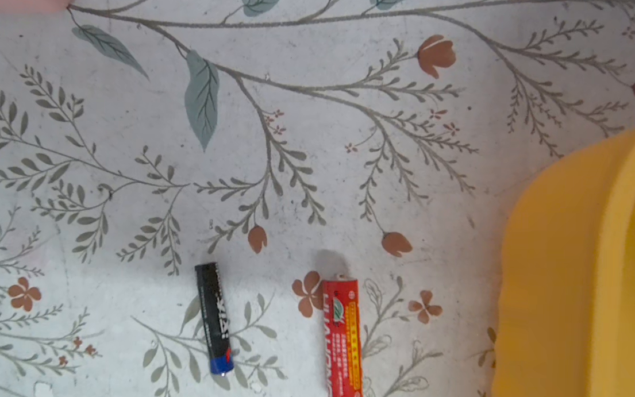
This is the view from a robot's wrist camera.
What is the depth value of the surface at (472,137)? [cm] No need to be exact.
about 18 cm
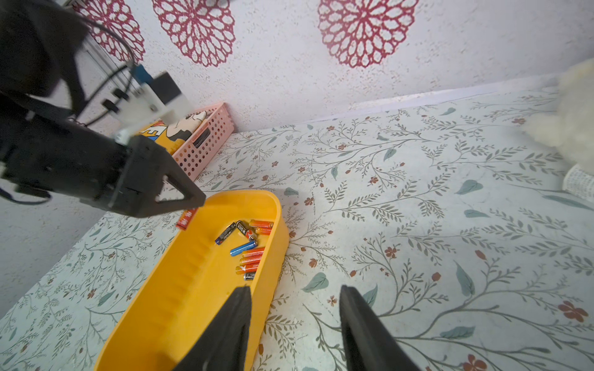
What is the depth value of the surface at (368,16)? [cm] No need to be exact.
about 38 cm
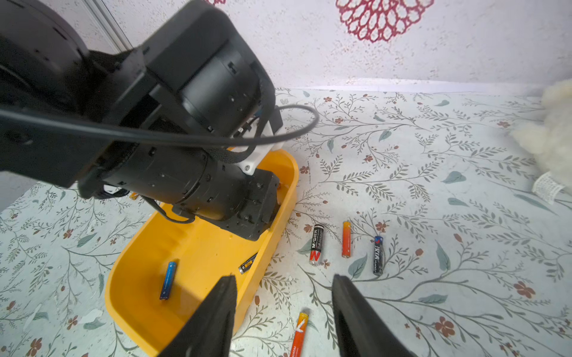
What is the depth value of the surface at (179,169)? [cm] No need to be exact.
about 14 cm
